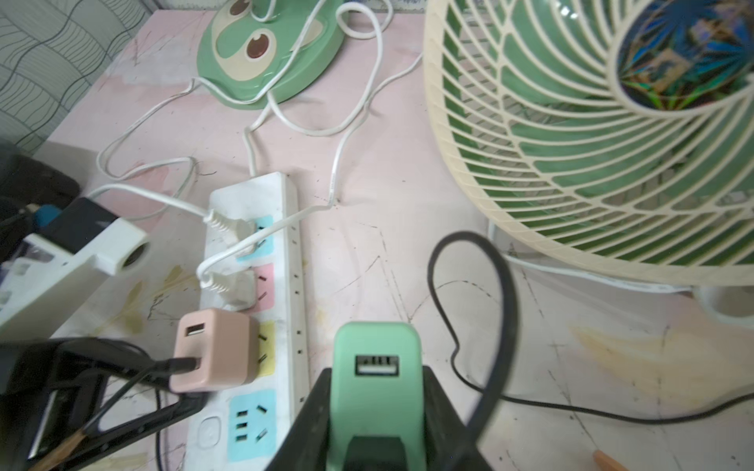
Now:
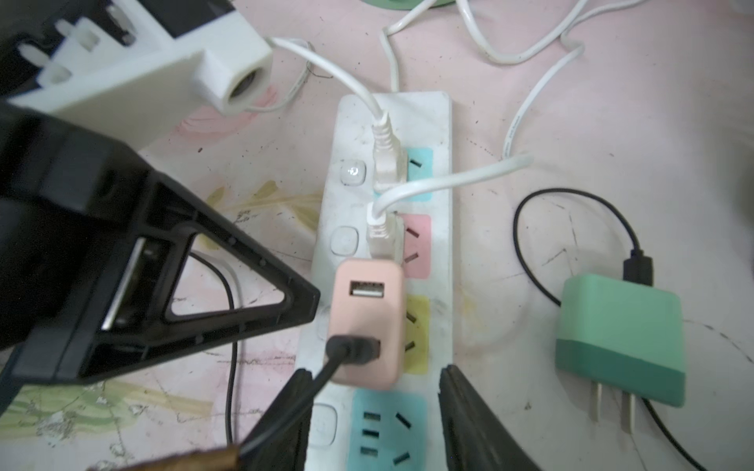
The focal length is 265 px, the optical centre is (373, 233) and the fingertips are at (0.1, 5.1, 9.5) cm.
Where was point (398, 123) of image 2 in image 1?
[247, 204]
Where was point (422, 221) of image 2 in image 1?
[268, 268]
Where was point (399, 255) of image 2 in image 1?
[250, 297]
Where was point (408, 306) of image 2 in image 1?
[260, 330]
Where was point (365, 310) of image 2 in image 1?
[192, 342]
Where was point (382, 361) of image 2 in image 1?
[201, 370]
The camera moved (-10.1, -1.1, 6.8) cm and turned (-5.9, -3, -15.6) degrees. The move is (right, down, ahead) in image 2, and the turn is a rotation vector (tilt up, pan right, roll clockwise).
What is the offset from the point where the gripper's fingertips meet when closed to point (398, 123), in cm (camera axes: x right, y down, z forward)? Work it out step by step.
In image 1: (247, 204)
Lens distortion: small
With the camera's turn undone = (247, 204) rotated by (5.9, 3, 15.6) degrees = (277, 146)
Parallax in x = 277 − 398 = -121 px
Pixels from centre = 277 − 373 = -96 px
Depth = (focal length × move right − pixels from centre × move ahead) / parallax = (265 × (-10.1) − (-96) × 6.8) / (-121) = (-2676.5 − (-652.8)) / (-121) = -2023.7 / (-121) = 16.7 cm
Right of the camera ≈ 1.6 cm
Down from the camera ≈ -6.5 cm
From the fingertips = (right, down, depth) − fingertips = (1.6, -6.5, 16.7) − (0.1, 5.1, 9.5) = (1.5, -11.6, 7.2) cm
Between the fingers? no
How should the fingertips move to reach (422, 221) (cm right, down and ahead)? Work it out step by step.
In image 1: (268, 268)
Lens distortion: small
With the camera's turn undone = (268, 268) rotated by (5.9, 3, 15.6) degrees = (282, 213)
Parallax in x = 282 − 422 = -140 px
Pixels from centre = 282 − 373 = -91 px
Depth = (focal length × move right − pixels from centre × move ahead) / parallax = (265 × (-10.1) − (-91) × 6.8) / (-140) = (-2676.5 − (-618.8)) / (-140) = -2057.7 / (-140) = 14.7 cm
Right of the camera = (x − centre x) × depth / focal length = (422 − 373) × 14.7 / 265 = 2.7 cm
Down from the camera = (y − centre y) × depth / focal length = (221 − 233) × 14.7 / 265 = -0.7 cm
From the fingertips = (right, down, depth) − fingertips = (2.7, -0.7, 14.7) − (0.1, 5.1, 9.5) = (2.6, -5.8, 5.2) cm
Between the fingers? no
